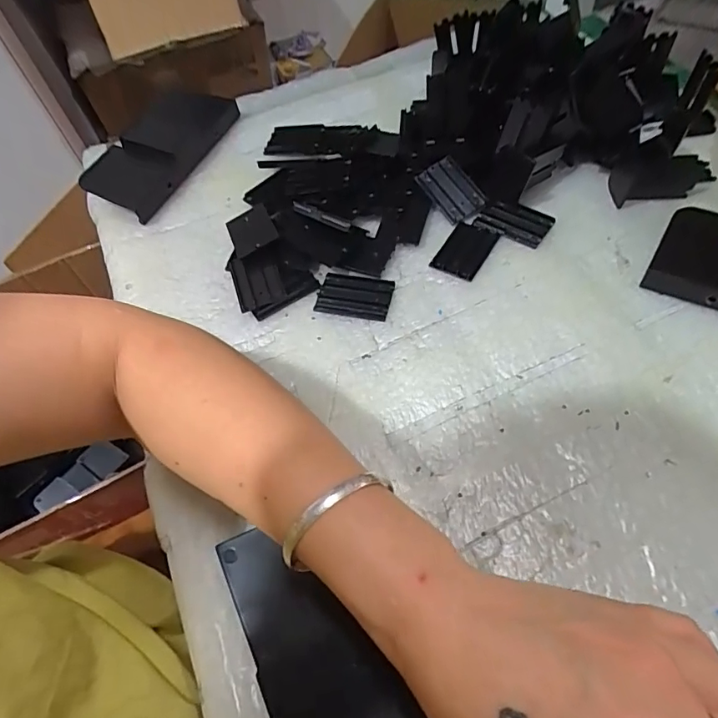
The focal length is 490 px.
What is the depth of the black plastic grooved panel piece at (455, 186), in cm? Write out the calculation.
Edge pixels: (430, 166), (474, 216)
Real span ≈ 5.5 cm
Span in the image = sqrt((474 - 430)^2 + (216 - 166)^2) = 67 px
Distance = focal length * real span / span in the image = 490 * 5.5 / 67 = 40.2 cm
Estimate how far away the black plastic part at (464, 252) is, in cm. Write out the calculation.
Edge pixels: (481, 227), (449, 274)
Real span ≈ 4.4 cm
Span in the image = sqrt((481 - 449)^2 + (274 - 227)^2) = 57 px
Distance = focal length * real span / span in the image = 490 * 4.4 / 57 = 37.8 cm
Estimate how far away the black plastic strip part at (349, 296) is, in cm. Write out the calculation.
Edge pixels: (319, 291), (390, 302)
Real span ≈ 5.4 cm
Span in the image = sqrt((390 - 319)^2 + (302 - 291)^2) = 72 px
Distance = focal length * real span / span in the image = 490 * 5.4 / 72 = 36.8 cm
